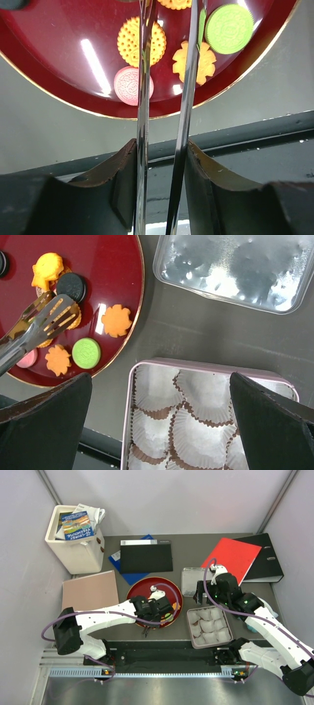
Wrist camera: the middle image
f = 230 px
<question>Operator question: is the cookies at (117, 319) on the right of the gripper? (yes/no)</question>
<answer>No.</answer>
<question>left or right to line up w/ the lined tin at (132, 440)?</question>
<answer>Left.</answer>
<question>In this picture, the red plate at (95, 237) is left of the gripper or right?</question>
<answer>Left.</answer>
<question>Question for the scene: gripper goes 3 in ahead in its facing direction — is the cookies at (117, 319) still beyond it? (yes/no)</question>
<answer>Yes.</answer>
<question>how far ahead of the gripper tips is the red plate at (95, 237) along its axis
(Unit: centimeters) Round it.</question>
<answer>Approximately 25 cm.</answer>
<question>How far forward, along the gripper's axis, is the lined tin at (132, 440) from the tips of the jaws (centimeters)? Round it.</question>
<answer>Approximately 2 cm.</answer>
